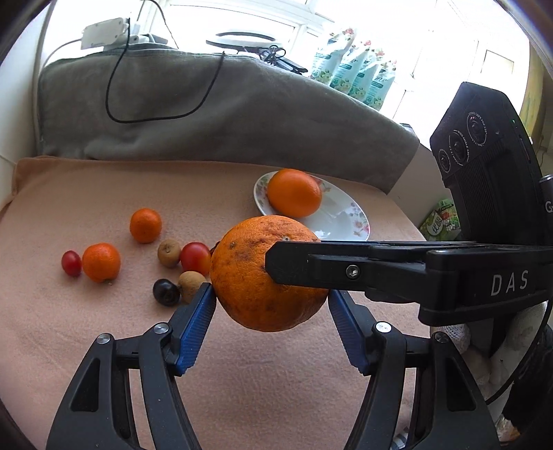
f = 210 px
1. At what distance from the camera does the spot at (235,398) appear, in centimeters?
12
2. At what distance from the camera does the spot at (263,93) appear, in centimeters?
27
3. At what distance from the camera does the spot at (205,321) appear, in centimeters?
10
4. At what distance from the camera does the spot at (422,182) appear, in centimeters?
55
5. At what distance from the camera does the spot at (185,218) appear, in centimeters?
24
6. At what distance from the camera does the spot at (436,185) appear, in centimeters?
57
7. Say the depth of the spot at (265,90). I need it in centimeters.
27
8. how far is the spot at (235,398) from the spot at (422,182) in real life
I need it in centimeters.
72
